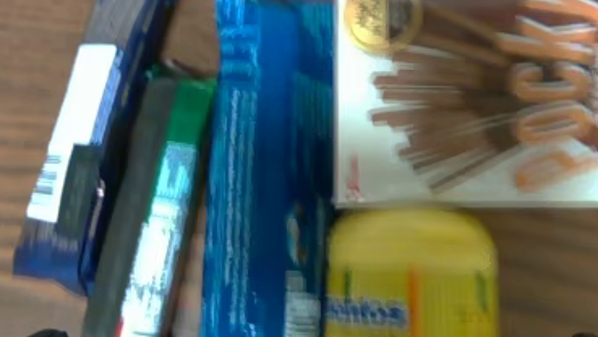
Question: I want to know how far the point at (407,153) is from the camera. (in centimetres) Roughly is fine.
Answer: 16

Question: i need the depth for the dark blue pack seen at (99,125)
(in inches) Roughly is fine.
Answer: 8

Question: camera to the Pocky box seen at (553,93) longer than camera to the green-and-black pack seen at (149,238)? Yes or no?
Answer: no

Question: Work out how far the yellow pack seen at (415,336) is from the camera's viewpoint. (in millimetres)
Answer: 154

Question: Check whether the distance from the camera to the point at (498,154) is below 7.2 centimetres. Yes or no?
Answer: no

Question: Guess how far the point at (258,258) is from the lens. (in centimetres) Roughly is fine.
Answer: 18

